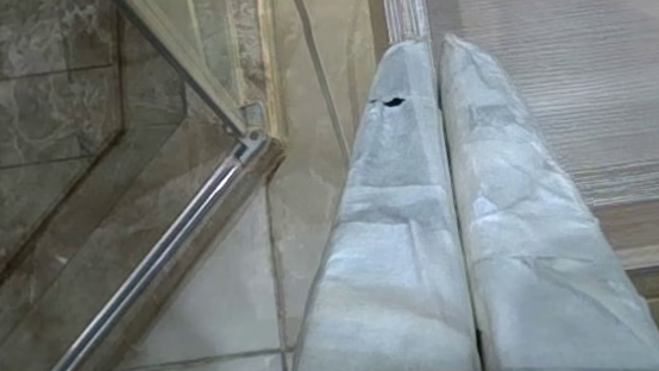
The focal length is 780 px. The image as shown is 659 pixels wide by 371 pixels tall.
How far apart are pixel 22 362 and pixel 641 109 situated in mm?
434

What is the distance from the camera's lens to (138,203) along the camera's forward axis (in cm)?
57.1

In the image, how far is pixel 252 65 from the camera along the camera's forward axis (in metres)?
0.59

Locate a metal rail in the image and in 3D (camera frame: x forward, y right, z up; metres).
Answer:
(133, 283), at (0.560, -0.141, -0.067)

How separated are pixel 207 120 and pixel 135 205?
0.08 metres

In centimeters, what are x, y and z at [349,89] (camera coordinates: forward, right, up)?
(62.4, 1.2, 7.8)

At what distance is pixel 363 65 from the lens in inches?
24.63

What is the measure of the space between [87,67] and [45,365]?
0.731ft

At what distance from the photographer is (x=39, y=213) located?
58.0cm

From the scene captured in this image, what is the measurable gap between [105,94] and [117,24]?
60 mm

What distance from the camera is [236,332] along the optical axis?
0.58 metres

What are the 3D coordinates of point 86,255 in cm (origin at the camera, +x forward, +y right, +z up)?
(56.4, -17.6, -4.8)

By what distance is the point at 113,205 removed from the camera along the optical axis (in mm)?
578

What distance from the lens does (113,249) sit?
0.56 meters

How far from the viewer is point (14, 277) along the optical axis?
570 millimetres
